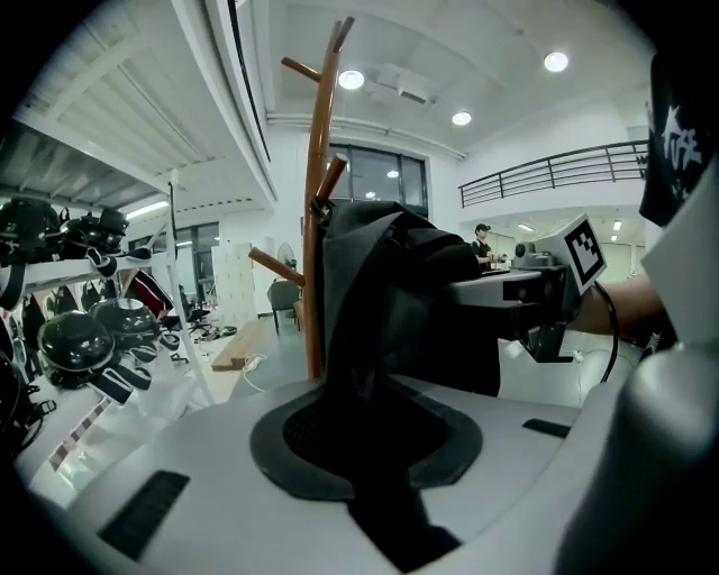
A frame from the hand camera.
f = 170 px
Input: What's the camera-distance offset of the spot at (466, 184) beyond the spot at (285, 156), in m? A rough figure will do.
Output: About 1.1 m.
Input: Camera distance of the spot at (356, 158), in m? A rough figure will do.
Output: Around 4.4 m.
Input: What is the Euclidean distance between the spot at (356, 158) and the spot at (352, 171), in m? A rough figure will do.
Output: I'd say 0.5 m.
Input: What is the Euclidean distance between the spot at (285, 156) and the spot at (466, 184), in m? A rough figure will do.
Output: That's roughly 5.6 m.
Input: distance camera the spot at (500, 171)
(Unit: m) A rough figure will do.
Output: Roughly 3.5 m.
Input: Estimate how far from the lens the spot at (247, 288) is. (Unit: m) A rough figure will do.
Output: I'd say 3.5 m.
